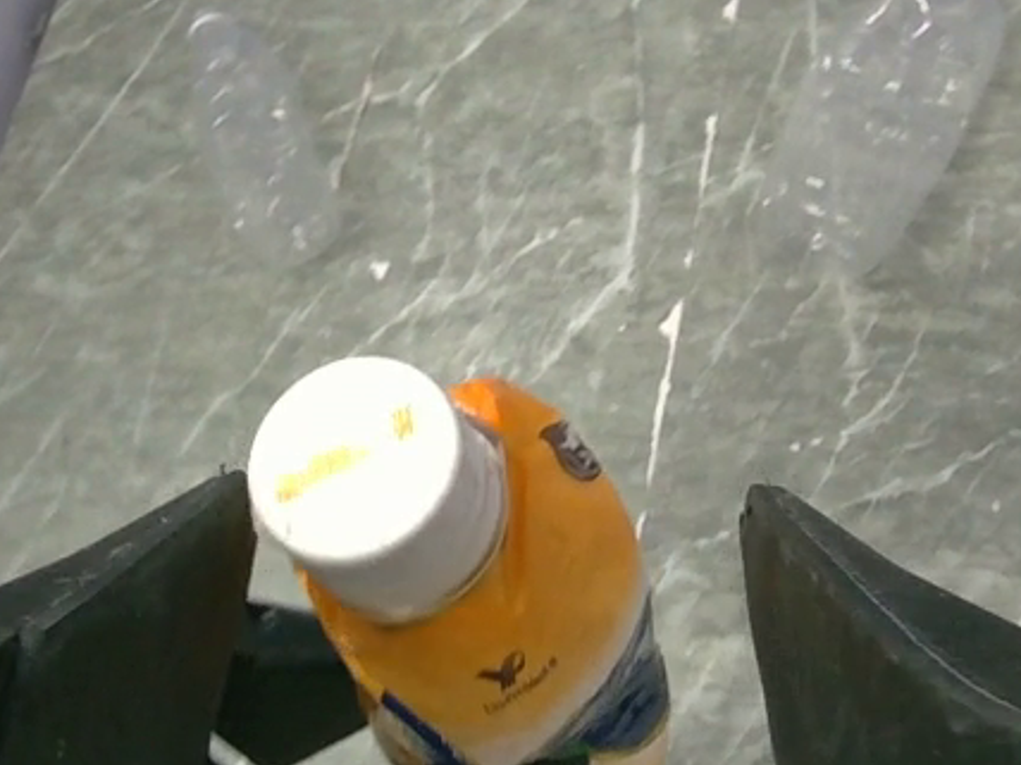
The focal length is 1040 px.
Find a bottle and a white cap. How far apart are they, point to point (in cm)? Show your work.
Bottle: at (440, 508), depth ~ 13.2 cm
White cap: at (375, 473), depth ~ 13.4 cm
Offset in the image plane ~ 1.0 cm
Depth offset = 13.4 - 13.2 = 0.2 cm
Straight-line distance = sqrt(offset in the image plane**2 + depth offset**2) = sqrt(1.0**2 + 0.2**2) = 1.0 cm
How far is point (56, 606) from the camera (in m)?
0.095
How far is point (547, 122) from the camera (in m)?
0.609
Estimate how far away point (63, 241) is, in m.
0.688
